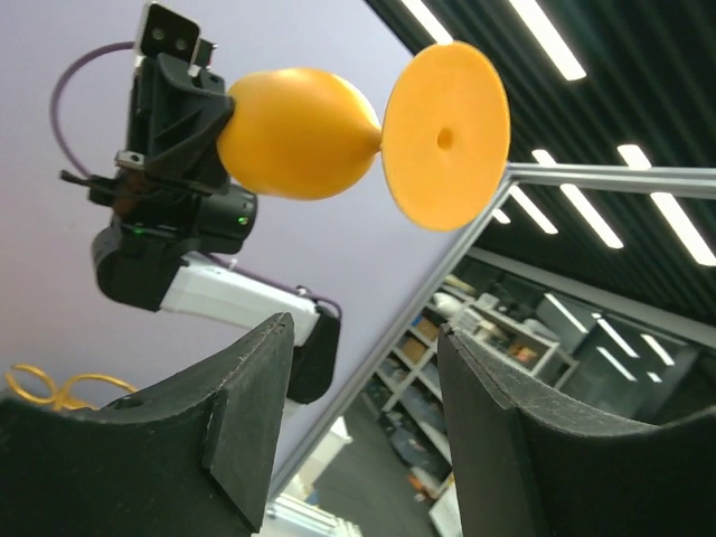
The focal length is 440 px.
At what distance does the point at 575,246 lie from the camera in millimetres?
4318

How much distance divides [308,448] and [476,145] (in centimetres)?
88.6

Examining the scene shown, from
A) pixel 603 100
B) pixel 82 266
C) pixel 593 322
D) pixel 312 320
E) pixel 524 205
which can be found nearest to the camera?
pixel 312 320

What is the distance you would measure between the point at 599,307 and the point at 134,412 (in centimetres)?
511.3

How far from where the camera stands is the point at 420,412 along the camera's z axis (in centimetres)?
516.8

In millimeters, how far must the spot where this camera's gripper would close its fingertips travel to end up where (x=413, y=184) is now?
60

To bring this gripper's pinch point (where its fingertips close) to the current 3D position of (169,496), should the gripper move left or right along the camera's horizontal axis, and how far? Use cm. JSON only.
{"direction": "left", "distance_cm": 2.7}

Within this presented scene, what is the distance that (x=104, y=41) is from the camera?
0.677 metres

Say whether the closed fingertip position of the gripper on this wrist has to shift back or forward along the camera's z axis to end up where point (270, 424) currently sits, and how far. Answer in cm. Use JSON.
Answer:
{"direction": "back", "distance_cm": 3.3}

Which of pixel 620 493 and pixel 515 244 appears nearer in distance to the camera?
pixel 620 493

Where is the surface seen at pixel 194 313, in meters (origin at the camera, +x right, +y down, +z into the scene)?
(-0.173, 0.042, 0.442)

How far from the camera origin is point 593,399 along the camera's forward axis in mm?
4141

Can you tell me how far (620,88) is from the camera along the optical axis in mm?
2203

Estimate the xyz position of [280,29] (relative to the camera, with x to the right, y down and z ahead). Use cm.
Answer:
(-14.7, -42.2, 75.2)

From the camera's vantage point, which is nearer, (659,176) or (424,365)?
(659,176)

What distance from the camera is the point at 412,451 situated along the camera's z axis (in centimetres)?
475.5

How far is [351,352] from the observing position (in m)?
0.950

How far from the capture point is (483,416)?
0.087 meters

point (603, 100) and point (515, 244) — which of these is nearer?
point (603, 100)

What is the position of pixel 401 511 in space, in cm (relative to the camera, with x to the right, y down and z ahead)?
(30.2, 199.5, 361.4)

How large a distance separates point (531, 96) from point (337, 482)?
3.066 meters

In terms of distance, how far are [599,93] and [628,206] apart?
1107 mm

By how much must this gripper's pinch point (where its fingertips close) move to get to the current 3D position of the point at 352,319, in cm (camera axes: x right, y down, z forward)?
(-2.4, 8.1, 78.3)

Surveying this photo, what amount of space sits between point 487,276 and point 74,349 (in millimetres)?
5508

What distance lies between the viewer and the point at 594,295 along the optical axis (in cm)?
462.2

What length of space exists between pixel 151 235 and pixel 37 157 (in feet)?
1.528

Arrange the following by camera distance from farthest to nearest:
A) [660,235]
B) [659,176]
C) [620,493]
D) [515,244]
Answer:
1. [515,244]
2. [660,235]
3. [659,176]
4. [620,493]
